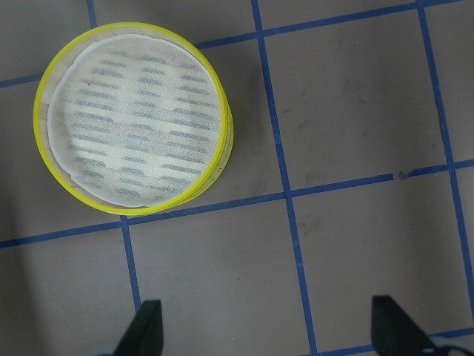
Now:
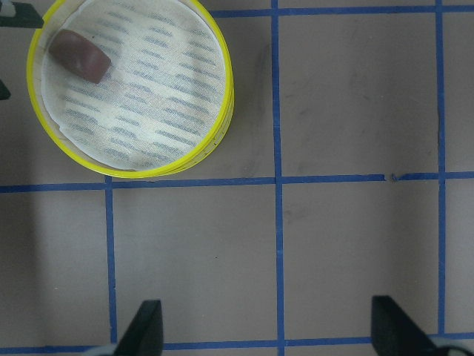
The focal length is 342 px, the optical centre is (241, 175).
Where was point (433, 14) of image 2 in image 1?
[415, 10]
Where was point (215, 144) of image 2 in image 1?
[220, 168]
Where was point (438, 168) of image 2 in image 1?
[446, 159]
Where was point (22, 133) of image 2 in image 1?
[38, 185]
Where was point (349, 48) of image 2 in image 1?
[338, 56]
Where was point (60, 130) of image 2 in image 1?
[71, 178]
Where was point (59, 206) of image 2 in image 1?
[80, 249]
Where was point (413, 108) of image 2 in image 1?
[410, 104]
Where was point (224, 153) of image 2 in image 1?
[231, 175]
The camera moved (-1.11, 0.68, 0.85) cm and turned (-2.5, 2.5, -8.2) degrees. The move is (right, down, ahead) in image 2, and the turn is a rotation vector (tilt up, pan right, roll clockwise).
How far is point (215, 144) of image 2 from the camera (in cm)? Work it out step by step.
Same point in image 1: (220, 168)
Lens distortion: small
Corrected for the turn = (220, 168) rotated by (2.5, -2.5, 8.2) degrees = (207, 149)
Disparity in x = 207 − 215 = -8 px, too small to triangulate
Depth ≈ 44.4 cm
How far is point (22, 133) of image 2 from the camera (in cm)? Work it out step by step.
Same point in image 1: (38, 185)
Lens distortion: small
Corrected for the turn = (38, 185) rotated by (2.5, -2.5, 8.2) degrees = (19, 139)
Disparity in y = 139 − 133 = 6 px, too small to triangulate
Depth ≈ 48.5 cm
